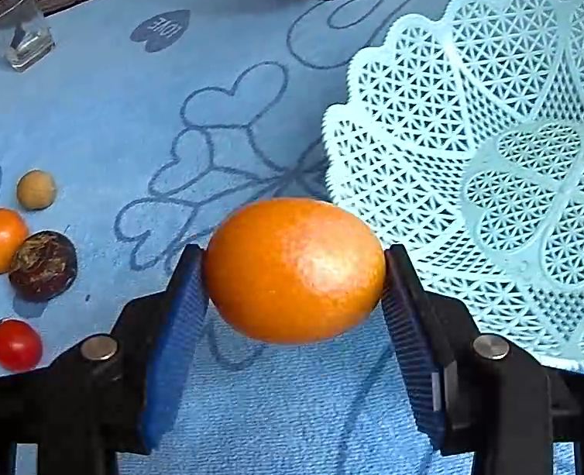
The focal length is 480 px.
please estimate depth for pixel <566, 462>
12.7 centimeters
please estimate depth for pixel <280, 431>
17.3 centimeters
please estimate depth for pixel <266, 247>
10.9 centimeters
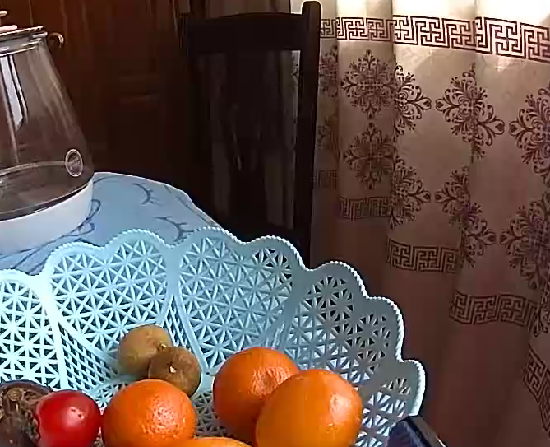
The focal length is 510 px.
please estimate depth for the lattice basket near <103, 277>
26.8 centimeters
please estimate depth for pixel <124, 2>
180.0 centimeters
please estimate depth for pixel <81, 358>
24.6 centimeters
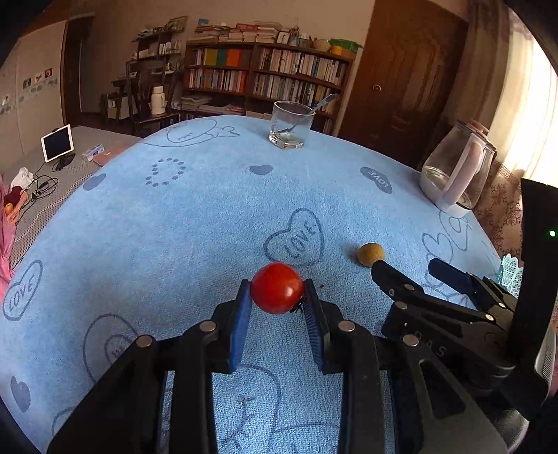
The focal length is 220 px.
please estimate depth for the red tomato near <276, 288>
10.6 centimeters
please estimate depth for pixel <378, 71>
130.0 centimeters
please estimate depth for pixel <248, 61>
148.6 centimeters
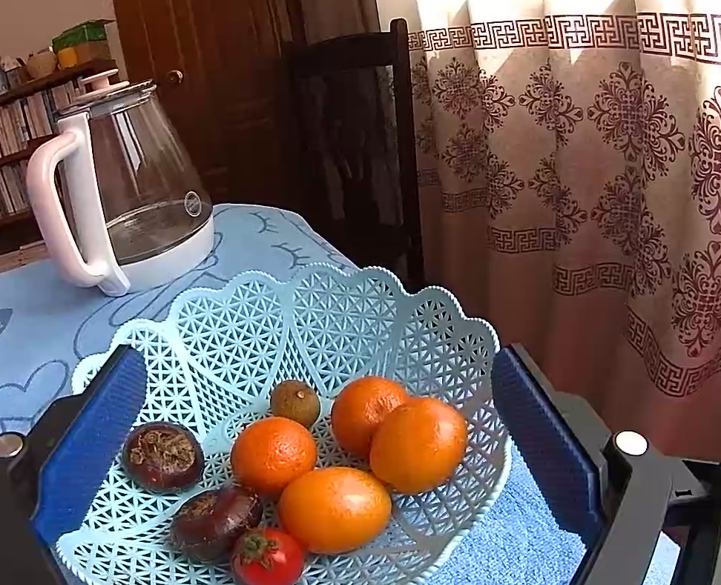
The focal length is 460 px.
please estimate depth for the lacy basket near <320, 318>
27.3 centimeters
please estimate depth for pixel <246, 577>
14.1 centimeters
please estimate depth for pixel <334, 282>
27.1 centimeters
